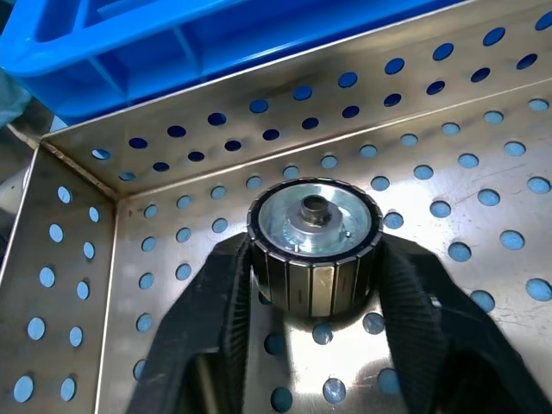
**how wide would u say the metal roller is
Tell me briefly.**
Around 31 mm, I'd say.

